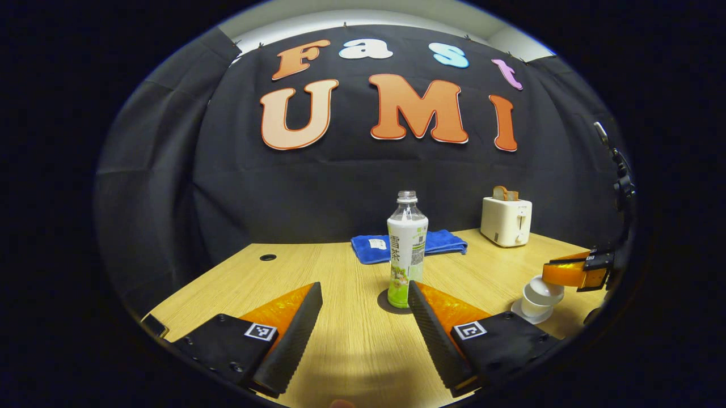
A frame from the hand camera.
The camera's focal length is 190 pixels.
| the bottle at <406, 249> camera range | 243 mm |
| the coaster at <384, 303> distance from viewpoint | 281 mm |
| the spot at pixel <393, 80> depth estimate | 524 mm |
